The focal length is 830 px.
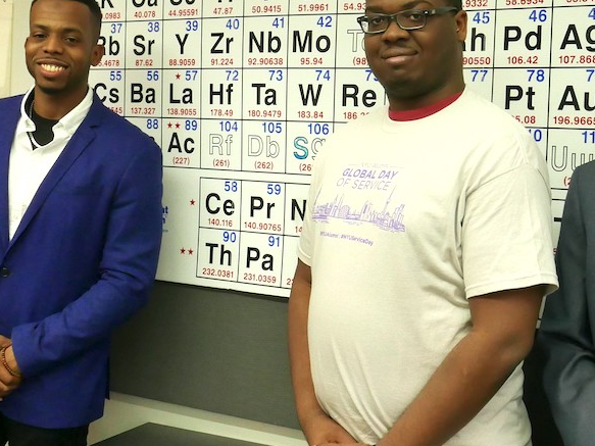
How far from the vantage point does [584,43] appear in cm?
180

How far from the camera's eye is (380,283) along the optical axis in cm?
149

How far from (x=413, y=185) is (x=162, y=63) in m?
1.08

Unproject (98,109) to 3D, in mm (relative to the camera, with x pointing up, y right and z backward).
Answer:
(289, -507, -2102)

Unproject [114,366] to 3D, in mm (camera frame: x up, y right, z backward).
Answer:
(-416, -531, -2446)

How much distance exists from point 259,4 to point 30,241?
83cm

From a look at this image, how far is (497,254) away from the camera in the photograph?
1.40 metres

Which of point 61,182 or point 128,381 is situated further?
point 128,381

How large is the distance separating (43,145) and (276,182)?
0.59 meters

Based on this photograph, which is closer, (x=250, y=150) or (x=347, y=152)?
(x=347, y=152)

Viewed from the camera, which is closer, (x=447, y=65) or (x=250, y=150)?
(x=447, y=65)

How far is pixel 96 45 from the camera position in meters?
2.15

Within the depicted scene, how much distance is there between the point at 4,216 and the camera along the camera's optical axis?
2030 mm

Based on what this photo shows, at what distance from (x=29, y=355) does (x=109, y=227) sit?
351 millimetres

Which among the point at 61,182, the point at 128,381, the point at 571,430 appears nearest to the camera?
the point at 571,430

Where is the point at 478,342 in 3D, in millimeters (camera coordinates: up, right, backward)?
(-196, 298, -1401)

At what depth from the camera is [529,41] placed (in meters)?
1.85

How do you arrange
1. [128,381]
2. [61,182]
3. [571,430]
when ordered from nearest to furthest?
[571,430] → [61,182] → [128,381]

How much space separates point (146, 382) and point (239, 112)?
0.82 meters

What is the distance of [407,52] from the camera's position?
4.91 ft

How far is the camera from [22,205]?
2044 mm

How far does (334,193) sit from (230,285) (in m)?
0.73

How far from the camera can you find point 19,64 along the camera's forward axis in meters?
2.55
